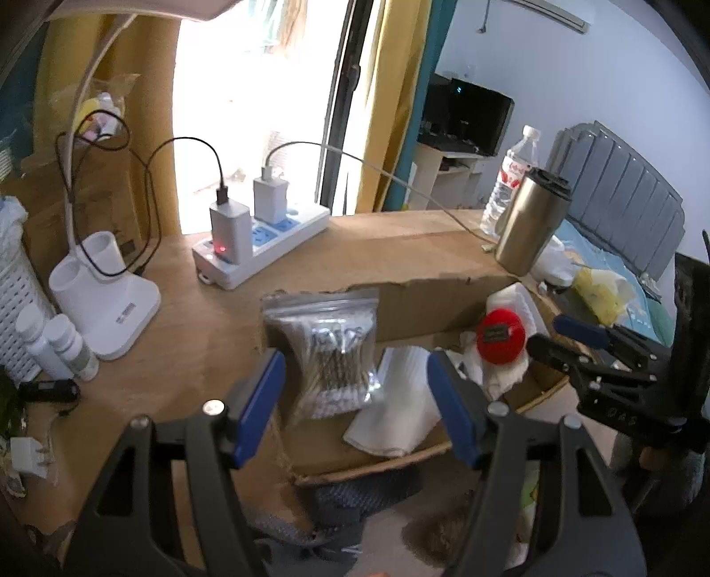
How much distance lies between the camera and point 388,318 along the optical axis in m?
0.231

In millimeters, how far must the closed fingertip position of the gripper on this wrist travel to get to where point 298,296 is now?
69

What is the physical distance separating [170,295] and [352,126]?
1.107 metres

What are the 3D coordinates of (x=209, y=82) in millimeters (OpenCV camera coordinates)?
(-785, -1126, 1020)

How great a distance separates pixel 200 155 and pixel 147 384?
1.686 m

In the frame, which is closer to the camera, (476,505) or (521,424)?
(476,505)

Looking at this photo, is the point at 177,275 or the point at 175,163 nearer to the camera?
the point at 177,275

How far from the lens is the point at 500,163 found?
65.11 inches

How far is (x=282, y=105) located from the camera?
1.269m

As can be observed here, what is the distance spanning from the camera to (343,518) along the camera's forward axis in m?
0.117

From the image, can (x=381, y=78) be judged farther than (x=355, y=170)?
No

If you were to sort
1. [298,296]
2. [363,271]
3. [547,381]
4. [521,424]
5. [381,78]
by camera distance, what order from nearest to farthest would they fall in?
[521,424] < [298,296] < [547,381] < [363,271] < [381,78]

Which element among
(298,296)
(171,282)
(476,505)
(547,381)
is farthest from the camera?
(171,282)

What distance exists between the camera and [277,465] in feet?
0.511

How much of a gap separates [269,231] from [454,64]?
201.6cm

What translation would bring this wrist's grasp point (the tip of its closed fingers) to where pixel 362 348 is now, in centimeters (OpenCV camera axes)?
(0.7, 0.7, 5.2)

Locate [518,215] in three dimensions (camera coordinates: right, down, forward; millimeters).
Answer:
(246, -107, 339)

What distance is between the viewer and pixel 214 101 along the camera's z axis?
111.7cm

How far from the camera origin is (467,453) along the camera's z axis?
65mm

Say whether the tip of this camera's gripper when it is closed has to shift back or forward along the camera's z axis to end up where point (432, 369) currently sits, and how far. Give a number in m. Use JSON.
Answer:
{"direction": "back", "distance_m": 0.023}

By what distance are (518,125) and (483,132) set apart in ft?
1.280

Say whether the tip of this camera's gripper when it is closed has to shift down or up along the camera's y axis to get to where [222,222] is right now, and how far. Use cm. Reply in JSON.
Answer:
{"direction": "up", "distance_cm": 9.7}

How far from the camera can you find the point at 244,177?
1.612m

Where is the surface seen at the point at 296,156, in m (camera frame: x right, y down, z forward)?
(-0.301, -0.705, 1.317)

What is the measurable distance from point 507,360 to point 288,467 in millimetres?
193

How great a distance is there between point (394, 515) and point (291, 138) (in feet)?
4.995

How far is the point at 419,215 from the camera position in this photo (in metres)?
0.478
